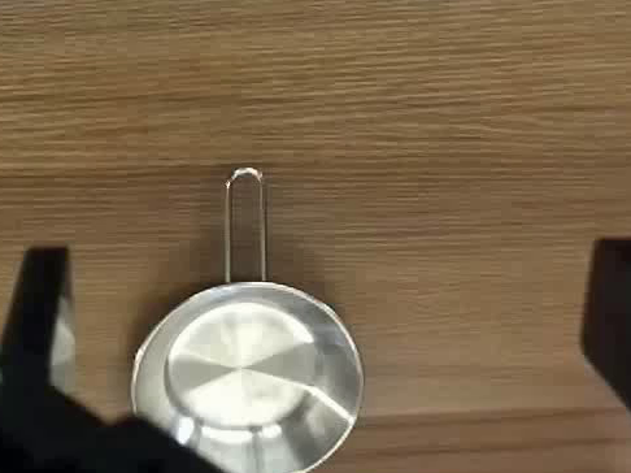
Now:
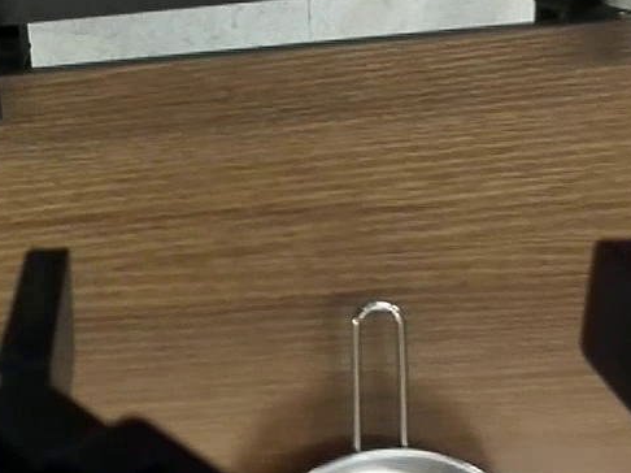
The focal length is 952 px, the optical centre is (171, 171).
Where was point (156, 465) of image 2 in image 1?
on the gripper
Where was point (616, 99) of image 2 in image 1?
[432, 23]
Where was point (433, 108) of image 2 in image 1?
[295, 24]
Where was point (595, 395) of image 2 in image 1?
[416, 254]
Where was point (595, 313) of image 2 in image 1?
on the gripper
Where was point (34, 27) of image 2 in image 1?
out of view
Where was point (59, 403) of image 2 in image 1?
on the gripper
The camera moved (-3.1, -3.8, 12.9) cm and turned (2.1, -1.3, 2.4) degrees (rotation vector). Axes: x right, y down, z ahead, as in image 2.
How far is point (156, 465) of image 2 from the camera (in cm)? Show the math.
In image 1: it moves with the camera, so can't triangulate
Depth ≈ 9.2 cm
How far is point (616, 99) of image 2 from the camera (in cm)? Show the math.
In image 1: (432, 23)
Lens distortion: small
With the camera's turn undone = (432, 23) rotated by (-2.1, 1.3, -2.4) degrees = (448, 46)
Parallax in x = 448 − 616 = -168 px
Pixels from centre = 448 − 171 = 277 px
Depth = (focal length × move right − pixels from centre × move ahead) / parallax = (952 × (-3.1) − 277 × 12.9) / (-168) = (-2951.2 − 3573.3) / (-168) = -6524.5 / (-168) = 38.8 cm
